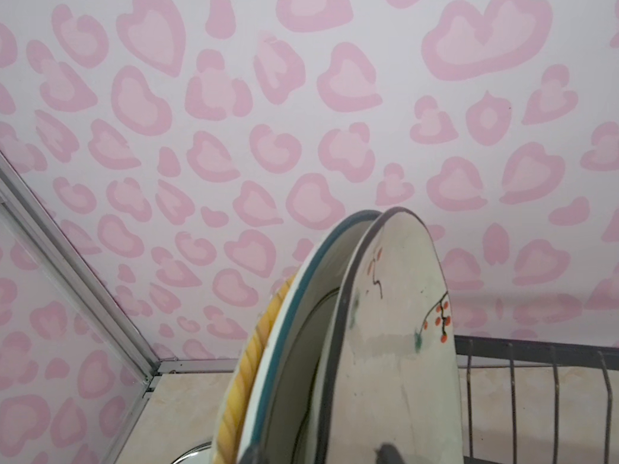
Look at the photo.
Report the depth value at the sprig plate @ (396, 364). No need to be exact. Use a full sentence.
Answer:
The estimated depth of the sprig plate @ (396, 364) from the camera is 7in.
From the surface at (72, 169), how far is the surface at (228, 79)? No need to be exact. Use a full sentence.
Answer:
The surface at (228, 79) lies at a distance from the surface at (72, 169) of about 10in.
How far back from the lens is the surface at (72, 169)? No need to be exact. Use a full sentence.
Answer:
The camera sees the surface at (72, 169) at a depth of 21in.
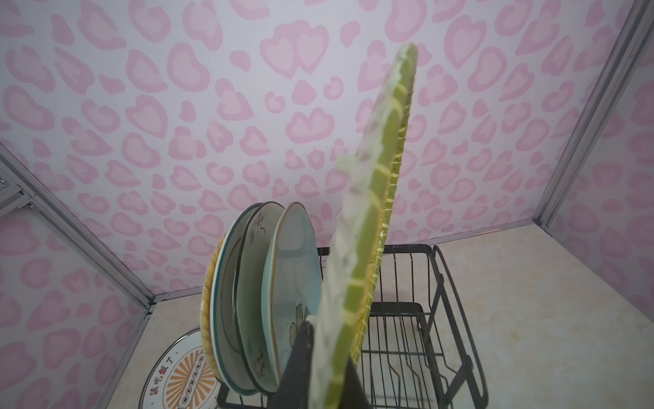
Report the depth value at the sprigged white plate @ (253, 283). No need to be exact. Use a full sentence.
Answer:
The estimated depth of the sprigged white plate @ (253, 283) from the camera is 8in.
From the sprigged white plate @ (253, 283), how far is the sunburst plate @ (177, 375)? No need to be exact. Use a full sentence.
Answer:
The sunburst plate @ (177, 375) lies at a distance from the sprigged white plate @ (253, 283) of about 19in.
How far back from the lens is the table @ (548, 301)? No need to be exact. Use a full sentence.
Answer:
The camera sees the table @ (548, 301) at a depth of 19in.
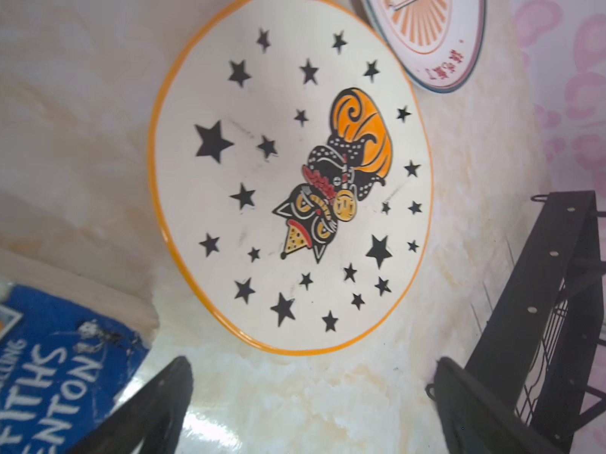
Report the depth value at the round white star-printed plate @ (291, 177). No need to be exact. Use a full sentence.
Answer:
The estimated depth of the round white star-printed plate @ (291, 177) from the camera is 7in.
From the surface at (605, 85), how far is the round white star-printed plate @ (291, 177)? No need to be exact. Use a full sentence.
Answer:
The round white star-printed plate @ (291, 177) lies at a distance from the surface at (605, 85) of about 21in.
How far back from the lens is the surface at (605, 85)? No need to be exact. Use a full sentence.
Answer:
The camera sees the surface at (605, 85) at a depth of 15in.
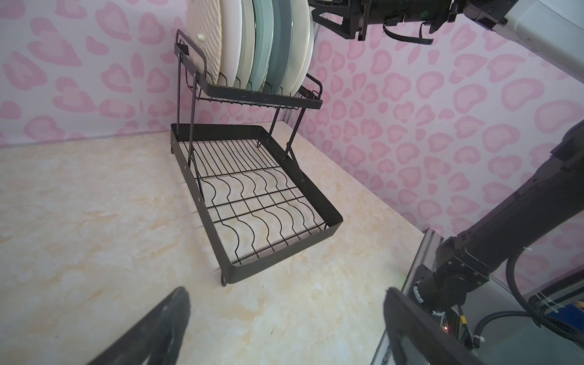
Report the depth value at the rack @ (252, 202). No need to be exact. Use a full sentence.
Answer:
The estimated depth of the rack @ (252, 202) from the camera is 20in.
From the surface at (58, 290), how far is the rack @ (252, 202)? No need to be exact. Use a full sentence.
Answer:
The rack @ (252, 202) lies at a distance from the surface at (58, 290) of about 13in.
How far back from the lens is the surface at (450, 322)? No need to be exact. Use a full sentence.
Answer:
The camera sees the surface at (450, 322) at a depth of 17in.
